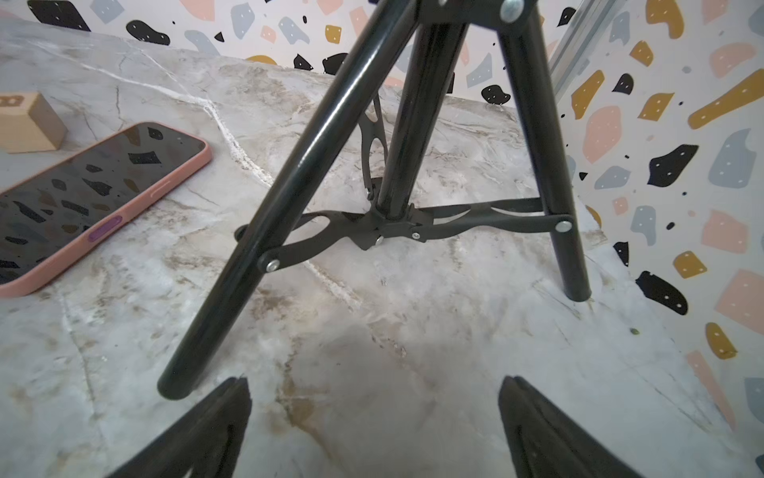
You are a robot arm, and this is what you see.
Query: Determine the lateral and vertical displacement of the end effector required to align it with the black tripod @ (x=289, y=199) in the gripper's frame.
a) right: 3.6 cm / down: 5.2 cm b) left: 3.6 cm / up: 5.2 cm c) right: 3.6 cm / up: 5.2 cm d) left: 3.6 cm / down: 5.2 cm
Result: b) left: 3.6 cm / up: 5.2 cm
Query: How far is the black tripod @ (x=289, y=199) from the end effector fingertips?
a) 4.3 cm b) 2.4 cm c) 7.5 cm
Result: c) 7.5 cm
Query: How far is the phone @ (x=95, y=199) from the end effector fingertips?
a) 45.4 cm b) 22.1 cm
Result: b) 22.1 cm
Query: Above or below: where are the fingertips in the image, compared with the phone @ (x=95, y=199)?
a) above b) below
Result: b) below
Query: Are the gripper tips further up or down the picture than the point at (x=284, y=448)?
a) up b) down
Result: a) up
